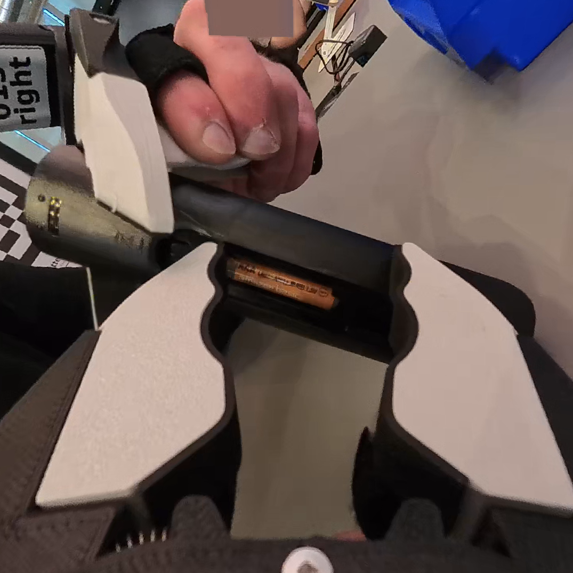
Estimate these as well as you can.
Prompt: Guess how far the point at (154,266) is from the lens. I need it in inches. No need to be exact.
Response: It's 6 in away.

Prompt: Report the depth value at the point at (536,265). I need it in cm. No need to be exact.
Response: 17 cm, roughly.

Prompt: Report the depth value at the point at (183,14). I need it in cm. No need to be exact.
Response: It's about 17 cm away.

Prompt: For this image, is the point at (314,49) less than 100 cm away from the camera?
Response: No.

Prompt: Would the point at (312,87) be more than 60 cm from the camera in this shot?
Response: Yes.

